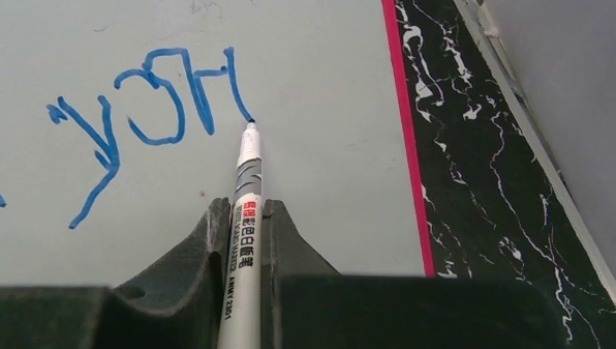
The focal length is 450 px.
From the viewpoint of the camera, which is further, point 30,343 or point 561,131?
point 561,131

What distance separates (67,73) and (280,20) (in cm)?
8.4

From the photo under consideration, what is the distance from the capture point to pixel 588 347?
0.323 metres

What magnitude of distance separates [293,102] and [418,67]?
27.6cm

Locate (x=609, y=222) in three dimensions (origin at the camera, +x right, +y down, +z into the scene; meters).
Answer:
(0.242, 0.038, 0.381)

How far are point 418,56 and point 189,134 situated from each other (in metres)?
0.320

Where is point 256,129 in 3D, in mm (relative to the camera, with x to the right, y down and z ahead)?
(-22, -19, 192)

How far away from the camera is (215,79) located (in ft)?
0.586

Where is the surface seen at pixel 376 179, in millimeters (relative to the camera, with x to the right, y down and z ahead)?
(33, 2, 224)

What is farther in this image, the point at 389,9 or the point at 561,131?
the point at 561,131

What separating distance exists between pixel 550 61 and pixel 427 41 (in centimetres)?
11.2

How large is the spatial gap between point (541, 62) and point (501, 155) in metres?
0.119

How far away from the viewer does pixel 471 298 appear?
3.4 centimetres

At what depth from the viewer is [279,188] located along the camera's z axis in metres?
0.207

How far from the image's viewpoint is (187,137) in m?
0.183

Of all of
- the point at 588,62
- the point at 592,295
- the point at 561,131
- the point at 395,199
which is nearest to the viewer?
the point at 395,199

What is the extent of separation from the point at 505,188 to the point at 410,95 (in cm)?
11.5

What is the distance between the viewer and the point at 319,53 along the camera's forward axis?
0.626ft

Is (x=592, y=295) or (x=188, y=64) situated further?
(x=592, y=295)

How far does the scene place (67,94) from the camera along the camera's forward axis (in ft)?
0.523

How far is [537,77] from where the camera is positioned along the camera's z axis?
450mm

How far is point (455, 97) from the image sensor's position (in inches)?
16.60

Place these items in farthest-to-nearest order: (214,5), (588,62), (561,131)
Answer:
(561,131) > (588,62) > (214,5)
